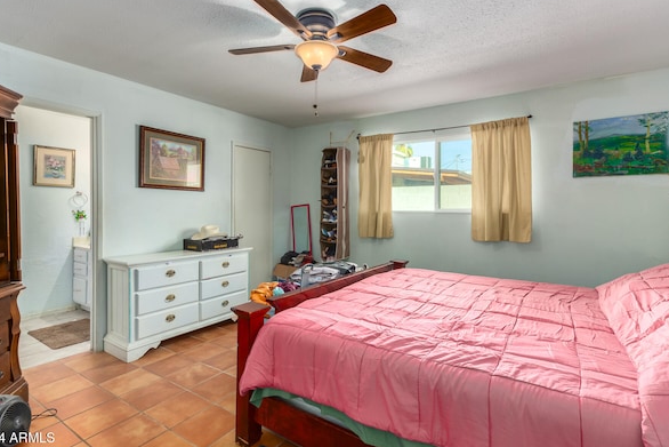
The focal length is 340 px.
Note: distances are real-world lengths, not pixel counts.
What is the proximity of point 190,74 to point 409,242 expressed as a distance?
2.82 metres

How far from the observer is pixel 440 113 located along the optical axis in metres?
3.81

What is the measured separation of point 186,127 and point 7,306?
7.39 feet

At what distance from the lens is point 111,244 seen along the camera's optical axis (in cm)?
313

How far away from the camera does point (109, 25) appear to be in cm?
218

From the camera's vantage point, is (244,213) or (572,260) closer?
(572,260)

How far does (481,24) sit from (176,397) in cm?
311

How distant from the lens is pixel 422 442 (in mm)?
1256

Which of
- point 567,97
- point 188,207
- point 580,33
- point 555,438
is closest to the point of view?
point 555,438

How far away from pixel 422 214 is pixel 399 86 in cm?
145

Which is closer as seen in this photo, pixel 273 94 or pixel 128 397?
pixel 128 397

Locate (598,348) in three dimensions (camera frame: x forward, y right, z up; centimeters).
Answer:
(141, 108, -51)

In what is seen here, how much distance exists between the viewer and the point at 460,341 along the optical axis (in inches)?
58.7

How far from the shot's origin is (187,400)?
90.5 inches

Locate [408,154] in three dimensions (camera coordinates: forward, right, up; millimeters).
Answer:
(4091, 881, 822)

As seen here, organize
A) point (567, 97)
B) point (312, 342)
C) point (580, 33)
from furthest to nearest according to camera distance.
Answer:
point (567, 97) > point (580, 33) > point (312, 342)

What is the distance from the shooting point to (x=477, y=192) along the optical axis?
3.54 m

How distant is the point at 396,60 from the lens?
8.69ft

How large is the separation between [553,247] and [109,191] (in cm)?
413

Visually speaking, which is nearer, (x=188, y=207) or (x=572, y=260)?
(x=572, y=260)

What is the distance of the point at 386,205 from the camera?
162 inches

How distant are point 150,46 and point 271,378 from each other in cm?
239

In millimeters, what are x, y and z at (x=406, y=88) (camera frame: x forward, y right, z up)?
(3285, 700, 1301)
